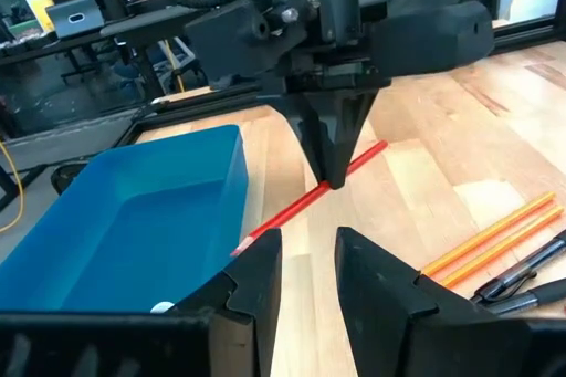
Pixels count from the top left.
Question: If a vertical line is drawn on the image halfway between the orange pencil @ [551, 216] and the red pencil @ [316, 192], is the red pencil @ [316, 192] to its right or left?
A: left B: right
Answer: A

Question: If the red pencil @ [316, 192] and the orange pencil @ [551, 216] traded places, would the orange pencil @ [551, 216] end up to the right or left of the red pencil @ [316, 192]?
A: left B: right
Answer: A

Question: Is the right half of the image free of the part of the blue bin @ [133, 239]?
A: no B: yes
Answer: B

